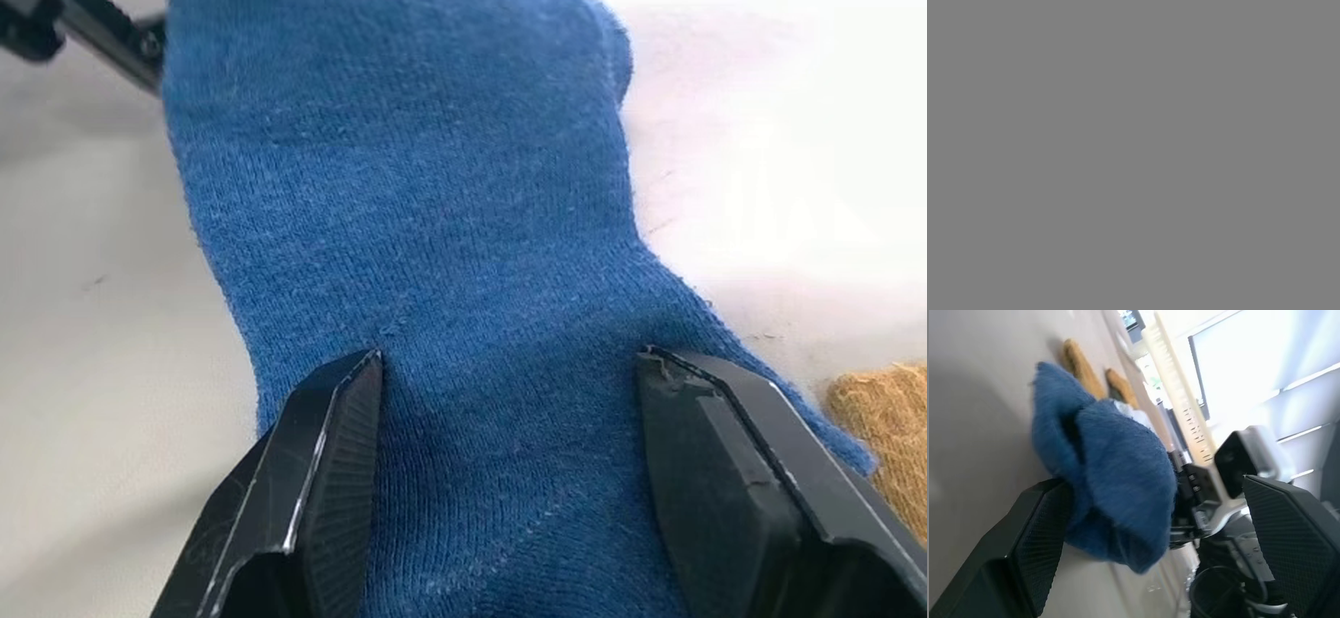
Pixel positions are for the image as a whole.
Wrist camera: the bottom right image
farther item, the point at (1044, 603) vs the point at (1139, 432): The point at (1139, 432).
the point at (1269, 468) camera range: 15.4cm.
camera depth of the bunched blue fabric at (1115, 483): 8.8cm.
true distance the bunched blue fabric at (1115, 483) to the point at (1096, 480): 0.7cm.
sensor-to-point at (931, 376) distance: 9.6cm.
